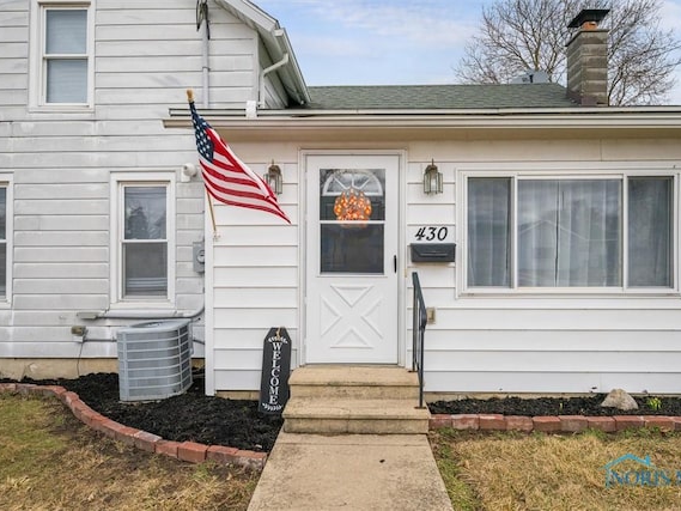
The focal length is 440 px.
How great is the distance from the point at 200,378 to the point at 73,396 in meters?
1.18

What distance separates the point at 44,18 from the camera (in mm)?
5325

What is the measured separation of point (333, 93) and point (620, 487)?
6.61 m

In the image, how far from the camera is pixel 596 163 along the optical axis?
4.01 meters

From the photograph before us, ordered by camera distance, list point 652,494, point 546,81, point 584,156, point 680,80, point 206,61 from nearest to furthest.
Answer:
point 652,494, point 584,156, point 206,61, point 546,81, point 680,80

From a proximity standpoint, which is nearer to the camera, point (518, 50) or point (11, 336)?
point (11, 336)

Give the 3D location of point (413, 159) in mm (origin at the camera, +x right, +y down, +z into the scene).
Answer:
(684, -895, 4076)

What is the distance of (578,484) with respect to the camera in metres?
2.73

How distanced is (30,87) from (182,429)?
4.49 m

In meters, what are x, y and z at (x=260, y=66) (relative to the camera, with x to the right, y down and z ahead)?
(-1.00, -2.35, 5.47)

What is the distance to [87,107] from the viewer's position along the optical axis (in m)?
5.22

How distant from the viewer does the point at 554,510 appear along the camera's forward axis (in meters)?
2.47

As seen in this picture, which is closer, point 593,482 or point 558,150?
point 593,482

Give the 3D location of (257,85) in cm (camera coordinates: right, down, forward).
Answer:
(-98, -203, 524)

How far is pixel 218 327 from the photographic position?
4.17 meters

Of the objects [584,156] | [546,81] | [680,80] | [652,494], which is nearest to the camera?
[652,494]

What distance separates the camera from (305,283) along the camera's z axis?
414cm

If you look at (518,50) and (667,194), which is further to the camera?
(518,50)

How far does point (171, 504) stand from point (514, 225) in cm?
346

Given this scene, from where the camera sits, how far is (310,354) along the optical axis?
4.12 metres

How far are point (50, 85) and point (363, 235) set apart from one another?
14.1ft

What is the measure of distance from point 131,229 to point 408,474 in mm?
4186

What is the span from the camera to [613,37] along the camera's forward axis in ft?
45.4
